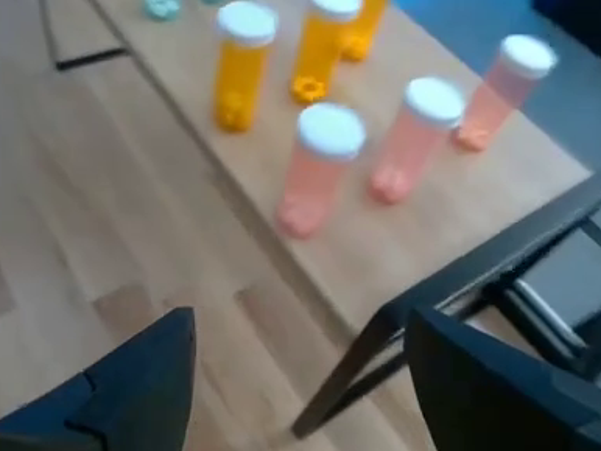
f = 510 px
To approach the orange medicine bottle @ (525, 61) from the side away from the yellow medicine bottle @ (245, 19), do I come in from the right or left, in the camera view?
right
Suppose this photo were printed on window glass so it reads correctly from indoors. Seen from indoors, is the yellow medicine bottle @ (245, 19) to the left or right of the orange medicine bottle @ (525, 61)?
left
